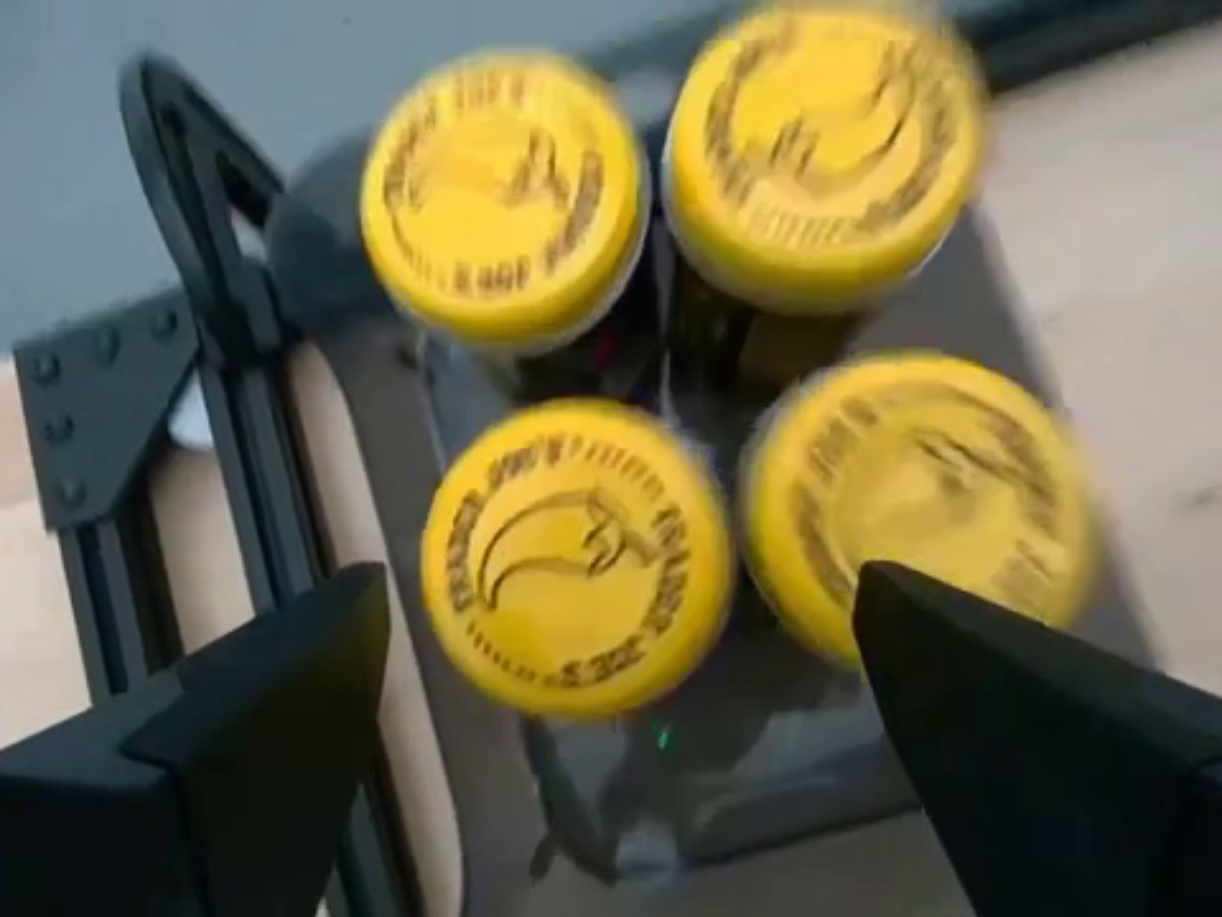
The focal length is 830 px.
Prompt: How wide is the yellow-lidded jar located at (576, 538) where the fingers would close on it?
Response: 46 mm

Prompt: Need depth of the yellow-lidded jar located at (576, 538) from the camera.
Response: 121 mm

